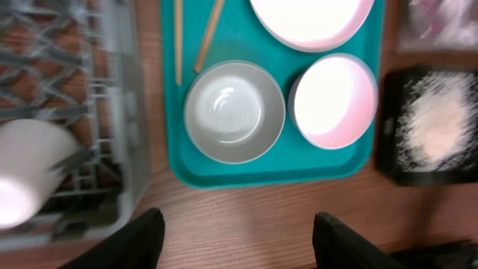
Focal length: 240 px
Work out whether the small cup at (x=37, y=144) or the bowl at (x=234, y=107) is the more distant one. The bowl.
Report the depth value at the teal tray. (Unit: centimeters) 36.6 centimeters.
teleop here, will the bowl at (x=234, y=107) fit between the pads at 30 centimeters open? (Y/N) Y.
